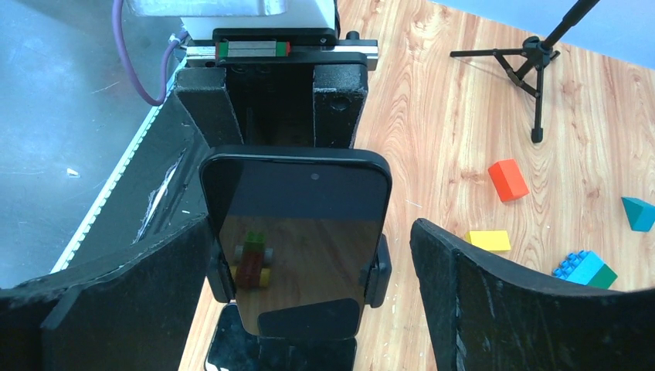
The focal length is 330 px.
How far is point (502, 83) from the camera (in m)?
0.524
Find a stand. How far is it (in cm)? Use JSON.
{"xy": [537, 52], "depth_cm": 45.9}
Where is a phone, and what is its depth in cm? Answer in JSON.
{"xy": [296, 199], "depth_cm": 12.4}
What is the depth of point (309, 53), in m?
0.130
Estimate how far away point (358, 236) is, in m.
0.136
